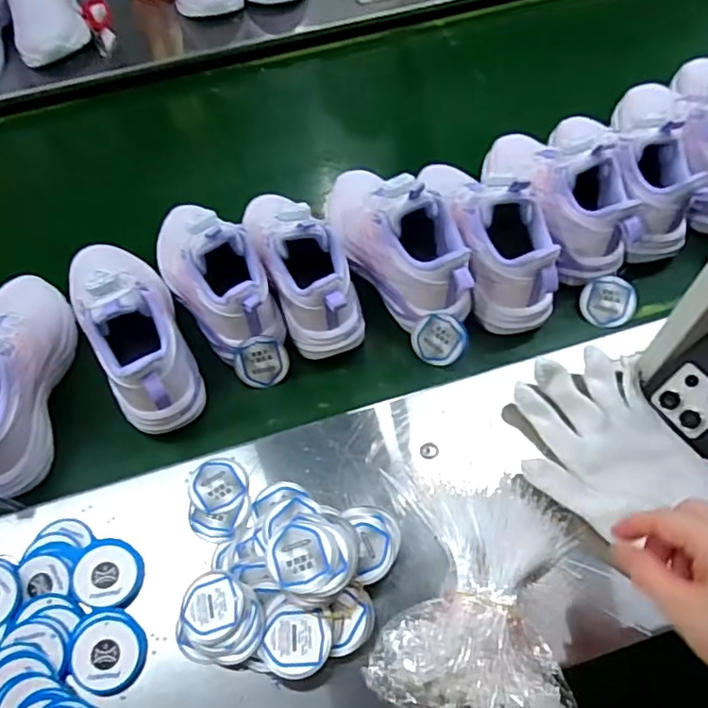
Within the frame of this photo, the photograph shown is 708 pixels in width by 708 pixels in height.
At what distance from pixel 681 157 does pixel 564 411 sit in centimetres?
29.1

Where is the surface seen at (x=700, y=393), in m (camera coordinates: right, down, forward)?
(0.266, 0.033, 0.474)

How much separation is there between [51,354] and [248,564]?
271 mm

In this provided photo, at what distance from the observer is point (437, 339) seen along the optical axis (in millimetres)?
553

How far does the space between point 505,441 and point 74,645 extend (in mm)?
358

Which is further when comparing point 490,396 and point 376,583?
point 490,396

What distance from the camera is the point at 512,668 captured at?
36.7 cm

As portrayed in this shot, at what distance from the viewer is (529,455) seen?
481 millimetres

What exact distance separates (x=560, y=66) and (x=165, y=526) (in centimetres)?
71.3

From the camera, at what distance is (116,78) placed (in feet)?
2.63

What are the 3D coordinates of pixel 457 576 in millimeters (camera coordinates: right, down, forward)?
(73, 158, 410)

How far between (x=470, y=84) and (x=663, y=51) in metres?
0.23

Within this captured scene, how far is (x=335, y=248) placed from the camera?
54.2 cm

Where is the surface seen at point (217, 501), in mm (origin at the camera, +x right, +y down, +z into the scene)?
(-108, 118, 455)

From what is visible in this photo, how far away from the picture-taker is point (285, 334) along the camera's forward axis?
559 millimetres

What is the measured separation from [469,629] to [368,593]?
7.1cm

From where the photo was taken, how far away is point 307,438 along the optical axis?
19.39 inches

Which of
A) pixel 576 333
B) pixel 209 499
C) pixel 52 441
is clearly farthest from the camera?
pixel 576 333

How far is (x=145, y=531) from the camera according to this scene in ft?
1.45

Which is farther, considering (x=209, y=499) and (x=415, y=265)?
(x=415, y=265)

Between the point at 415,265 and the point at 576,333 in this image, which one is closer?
the point at 415,265

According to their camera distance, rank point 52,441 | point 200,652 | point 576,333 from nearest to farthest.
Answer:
point 200,652 < point 52,441 < point 576,333

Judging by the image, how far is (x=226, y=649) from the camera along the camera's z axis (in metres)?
0.38
